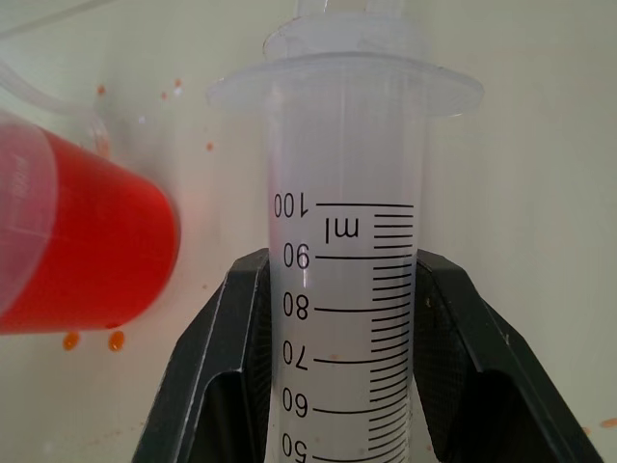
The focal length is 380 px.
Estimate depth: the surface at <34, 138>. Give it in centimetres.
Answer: around 13.8 cm
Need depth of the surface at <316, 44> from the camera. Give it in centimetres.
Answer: around 7.6 cm
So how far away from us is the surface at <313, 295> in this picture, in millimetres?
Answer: around 75 mm
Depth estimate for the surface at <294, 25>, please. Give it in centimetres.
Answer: around 7.9 cm
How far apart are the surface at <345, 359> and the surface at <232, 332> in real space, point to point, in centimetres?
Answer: around 2.4 cm
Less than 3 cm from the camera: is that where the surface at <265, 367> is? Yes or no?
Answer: no
